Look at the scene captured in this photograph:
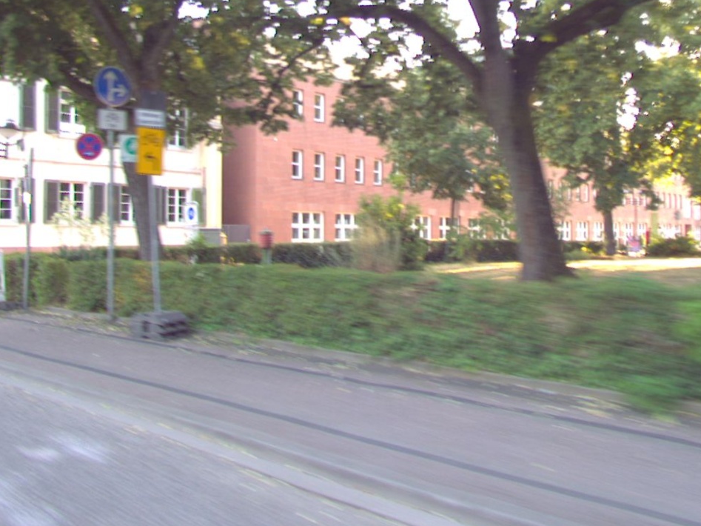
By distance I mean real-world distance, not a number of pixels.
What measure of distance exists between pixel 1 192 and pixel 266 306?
2181 centimetres

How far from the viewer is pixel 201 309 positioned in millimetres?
10389

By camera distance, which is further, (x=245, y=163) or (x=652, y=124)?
(x=245, y=163)

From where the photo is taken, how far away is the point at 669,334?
227 inches

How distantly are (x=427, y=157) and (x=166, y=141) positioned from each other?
15380mm

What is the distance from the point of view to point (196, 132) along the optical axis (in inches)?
630

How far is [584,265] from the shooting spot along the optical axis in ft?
38.2

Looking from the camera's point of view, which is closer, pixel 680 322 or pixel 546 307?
pixel 680 322

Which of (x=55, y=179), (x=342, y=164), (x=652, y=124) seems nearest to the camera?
(x=55, y=179)

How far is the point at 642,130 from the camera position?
1236 inches

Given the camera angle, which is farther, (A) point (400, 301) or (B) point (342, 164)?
(B) point (342, 164)

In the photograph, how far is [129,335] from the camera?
407 inches

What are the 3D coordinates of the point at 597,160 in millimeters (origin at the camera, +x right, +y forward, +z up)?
(10873, 31590, 4355)

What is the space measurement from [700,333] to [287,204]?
32.0m

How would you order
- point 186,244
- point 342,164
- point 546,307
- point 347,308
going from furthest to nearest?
point 342,164 → point 186,244 → point 347,308 → point 546,307

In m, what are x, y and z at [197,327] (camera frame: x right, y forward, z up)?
(-2.08, 10.37, -0.84)

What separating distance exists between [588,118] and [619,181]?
3.14 metres

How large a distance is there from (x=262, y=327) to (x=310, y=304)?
1007 millimetres

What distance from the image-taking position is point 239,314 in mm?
10198

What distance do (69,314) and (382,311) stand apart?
6935mm

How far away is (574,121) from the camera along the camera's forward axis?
14.9 meters

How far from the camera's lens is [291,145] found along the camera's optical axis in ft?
121

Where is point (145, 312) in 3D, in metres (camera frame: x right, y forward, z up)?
(-3.05, 11.40, -0.70)
